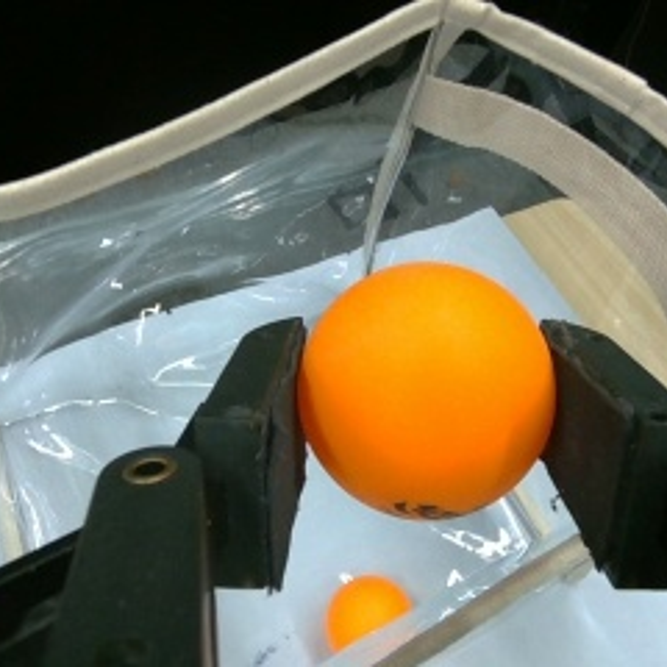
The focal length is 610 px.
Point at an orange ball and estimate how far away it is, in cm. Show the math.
Pixel: (371, 601)
Edge pixels: (325, 626), (396, 587)
Span in the image = √((396 − 325)² + (626 − 587)²) = 81 px
Actual span ≈ 3.6 cm
Depth = focal length × actual span / span in the image = 610 × 3.6 / 81 = 27.1 cm
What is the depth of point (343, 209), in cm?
32.1
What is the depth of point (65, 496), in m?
0.307
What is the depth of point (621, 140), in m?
0.220
